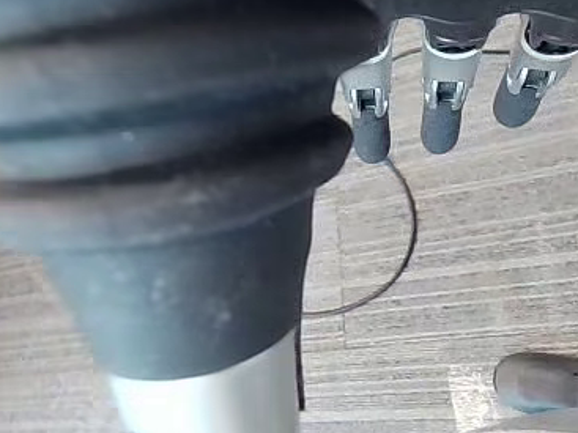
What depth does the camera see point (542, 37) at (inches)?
5.1 inches.
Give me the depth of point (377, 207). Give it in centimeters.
69.8 centimeters.
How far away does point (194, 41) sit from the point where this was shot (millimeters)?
54 millimeters.
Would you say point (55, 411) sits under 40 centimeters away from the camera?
No.
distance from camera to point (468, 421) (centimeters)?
58.7 centimeters.
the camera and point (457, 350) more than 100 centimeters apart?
No.
